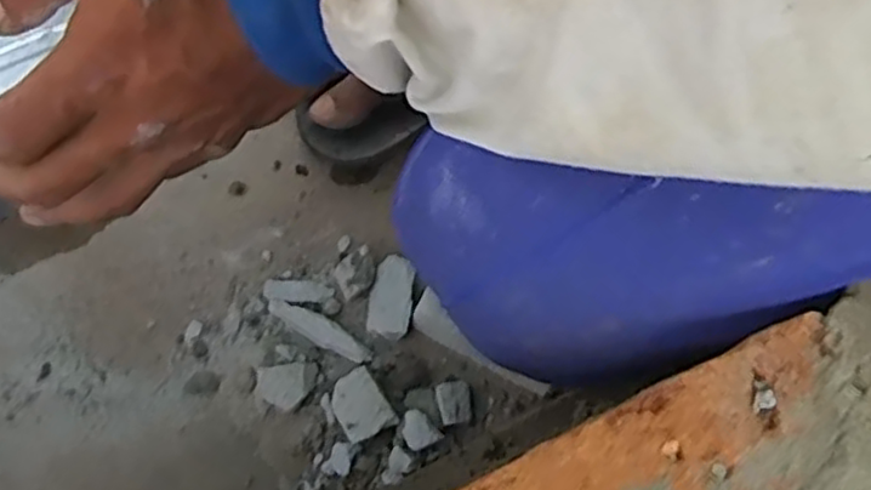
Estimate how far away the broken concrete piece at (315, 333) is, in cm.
50.6
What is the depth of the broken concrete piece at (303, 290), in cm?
52.4
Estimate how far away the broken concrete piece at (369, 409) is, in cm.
48.6
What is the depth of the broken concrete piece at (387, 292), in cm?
52.1
